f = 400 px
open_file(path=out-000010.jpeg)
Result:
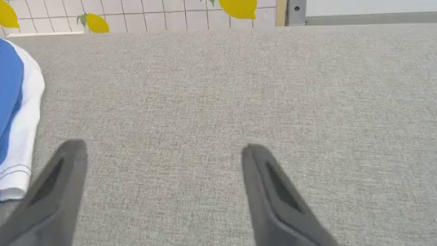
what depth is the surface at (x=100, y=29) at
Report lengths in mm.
928

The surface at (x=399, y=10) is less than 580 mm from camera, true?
Nope

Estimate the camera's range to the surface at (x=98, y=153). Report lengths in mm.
239

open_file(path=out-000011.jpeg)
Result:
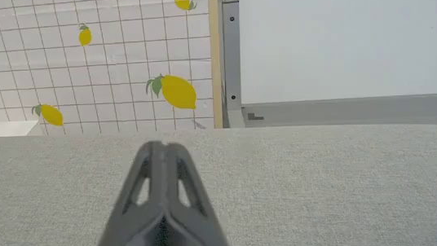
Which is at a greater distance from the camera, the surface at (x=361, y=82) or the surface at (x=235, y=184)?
surface at (x=361, y=82)

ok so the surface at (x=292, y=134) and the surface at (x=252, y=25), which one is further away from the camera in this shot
surface at (x=252, y=25)

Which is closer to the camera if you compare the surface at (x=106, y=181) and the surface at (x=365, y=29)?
surface at (x=106, y=181)

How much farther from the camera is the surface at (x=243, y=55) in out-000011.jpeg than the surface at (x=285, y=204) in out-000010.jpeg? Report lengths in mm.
978

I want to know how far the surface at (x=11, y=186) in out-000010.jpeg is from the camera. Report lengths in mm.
203

